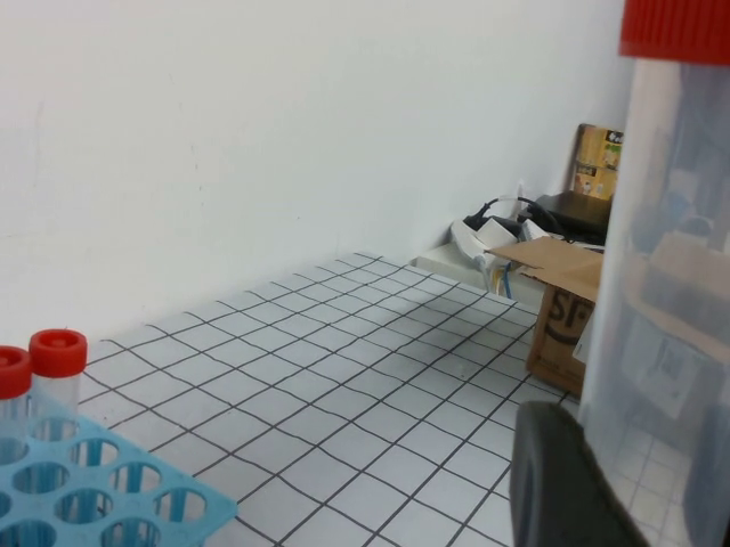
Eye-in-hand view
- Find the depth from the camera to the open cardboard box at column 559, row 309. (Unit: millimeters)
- Estimated at 658 mm.
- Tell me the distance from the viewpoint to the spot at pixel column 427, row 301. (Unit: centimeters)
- Roughly 86 cm from the viewpoint.
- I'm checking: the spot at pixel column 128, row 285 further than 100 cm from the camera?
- no
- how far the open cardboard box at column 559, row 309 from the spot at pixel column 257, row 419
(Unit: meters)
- approx 0.30 m
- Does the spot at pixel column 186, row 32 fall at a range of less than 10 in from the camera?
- no
